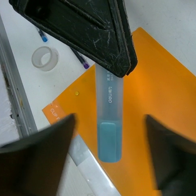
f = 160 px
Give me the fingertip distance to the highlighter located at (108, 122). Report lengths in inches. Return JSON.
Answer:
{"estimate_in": 0.6}
